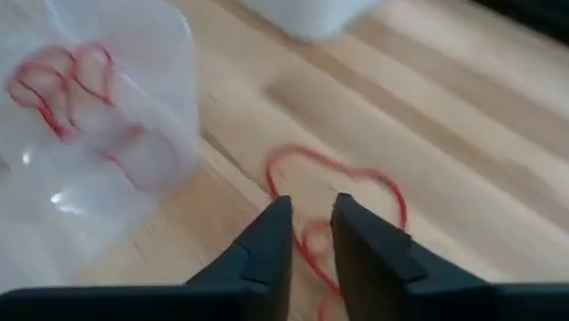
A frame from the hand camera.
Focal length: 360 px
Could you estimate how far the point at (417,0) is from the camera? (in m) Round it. The point at (417,0) has a depth from the camera of 0.28 metres.
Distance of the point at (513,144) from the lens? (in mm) In this image, the depth of the point at (513,144) is roughly 217 millimetres.
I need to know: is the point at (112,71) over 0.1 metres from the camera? yes
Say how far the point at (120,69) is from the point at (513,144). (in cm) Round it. The point at (120,69) and the point at (513,144) are 26 centimetres apart.
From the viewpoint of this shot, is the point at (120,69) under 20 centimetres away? no
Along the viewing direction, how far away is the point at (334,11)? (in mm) The distance from the camera to the point at (334,11) is 235 millimetres.
